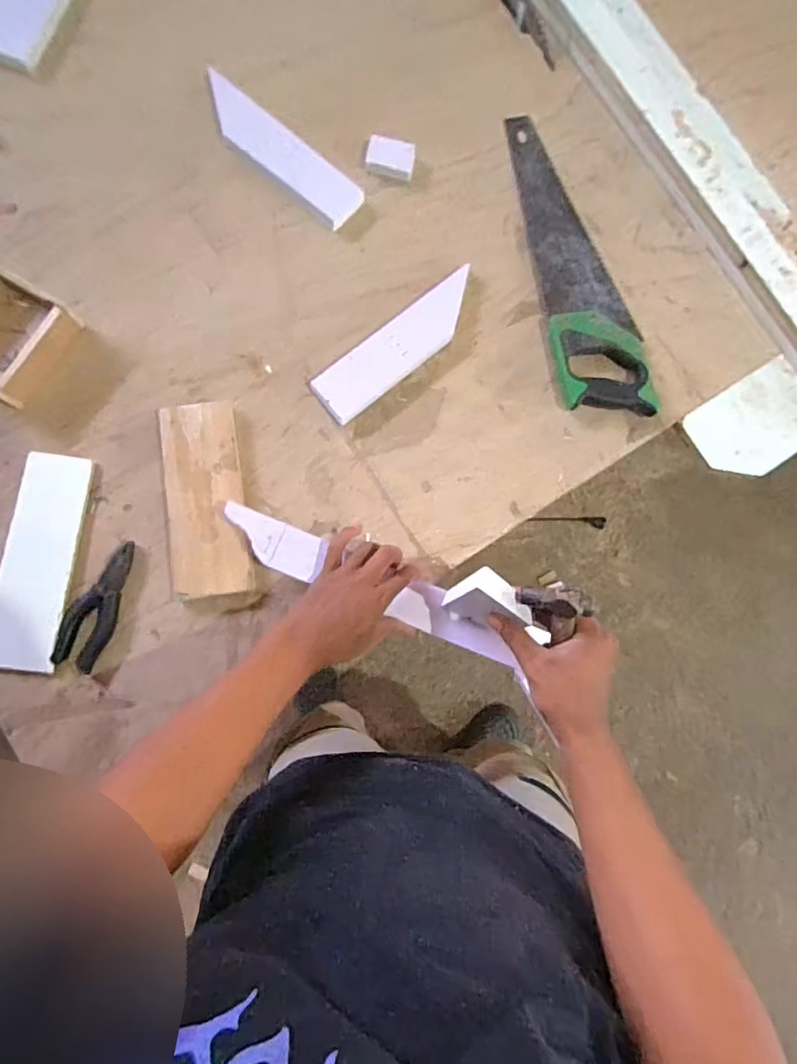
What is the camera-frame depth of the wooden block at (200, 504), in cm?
62.4
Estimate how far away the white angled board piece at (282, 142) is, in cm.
69.3
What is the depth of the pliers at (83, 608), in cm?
60.8
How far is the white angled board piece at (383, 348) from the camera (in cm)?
67.6
